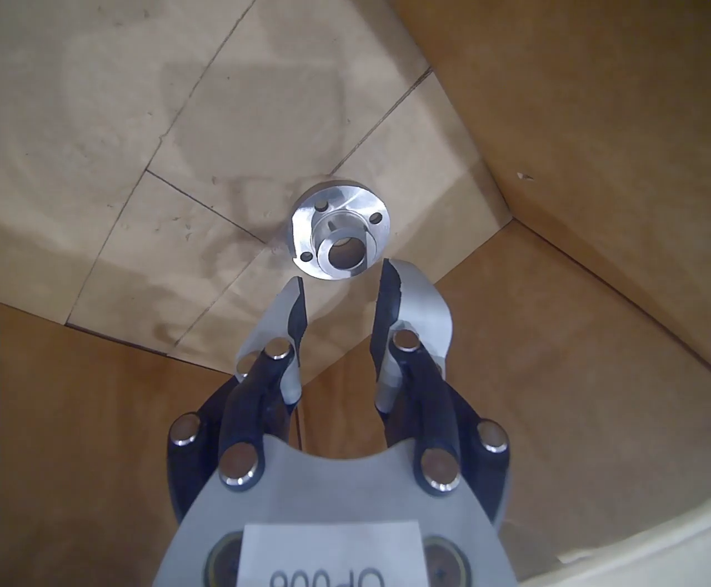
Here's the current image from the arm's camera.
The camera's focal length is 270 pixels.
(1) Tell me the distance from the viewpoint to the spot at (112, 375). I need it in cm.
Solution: The camera is 14.7 cm from the spot at (112, 375).
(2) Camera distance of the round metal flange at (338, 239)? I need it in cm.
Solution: Maybe 13.4 cm.
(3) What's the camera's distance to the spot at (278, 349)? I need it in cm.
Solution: Estimated at 8.7 cm.
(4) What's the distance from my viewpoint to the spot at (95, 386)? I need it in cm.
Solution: Around 13.7 cm.
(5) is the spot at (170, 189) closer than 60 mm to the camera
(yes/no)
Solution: no
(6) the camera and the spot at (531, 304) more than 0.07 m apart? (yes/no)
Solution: yes
